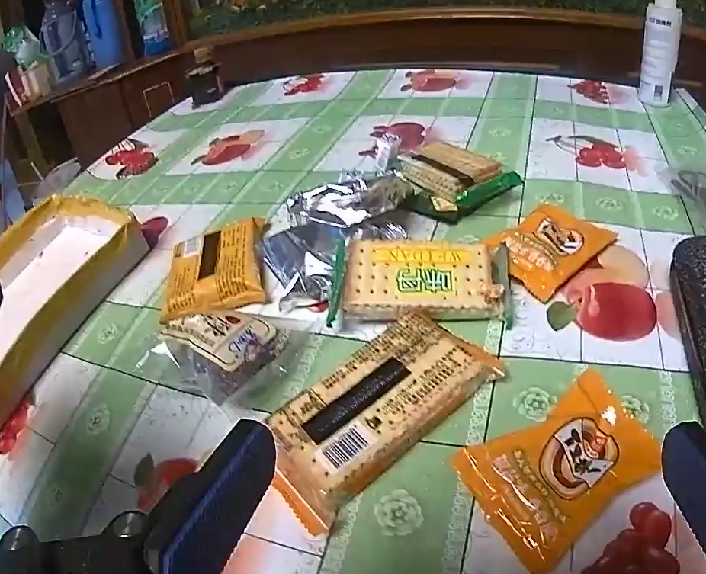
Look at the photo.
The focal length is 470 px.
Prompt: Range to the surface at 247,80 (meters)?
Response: 0.753m

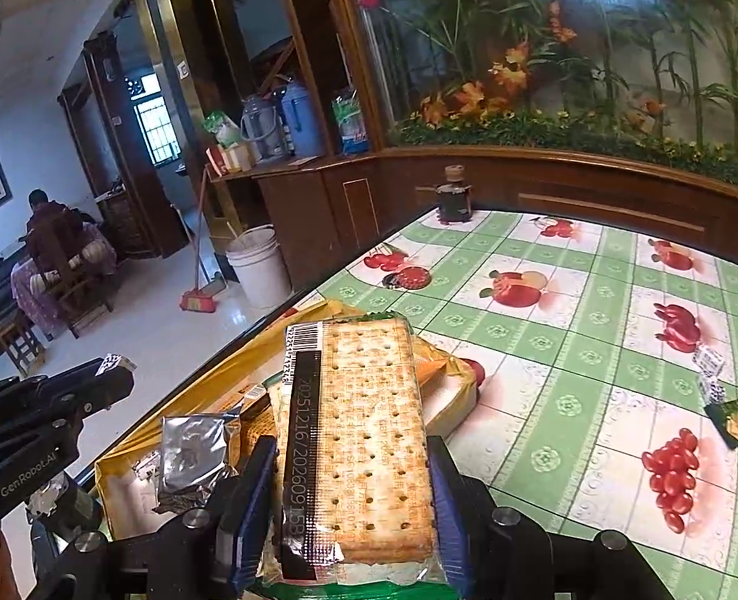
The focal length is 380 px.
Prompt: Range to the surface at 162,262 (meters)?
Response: 3.294m

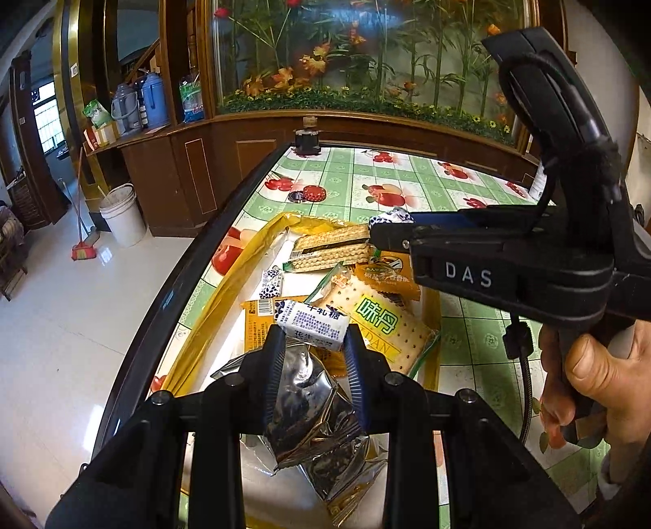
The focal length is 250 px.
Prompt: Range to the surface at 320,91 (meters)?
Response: 1.054m

